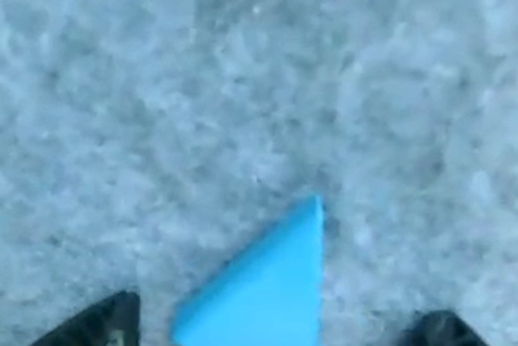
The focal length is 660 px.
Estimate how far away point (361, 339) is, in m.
0.117
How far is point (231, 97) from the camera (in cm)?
9.8
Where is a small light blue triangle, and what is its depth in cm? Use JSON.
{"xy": [248, 324], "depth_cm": 10.4}
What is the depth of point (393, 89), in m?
0.096
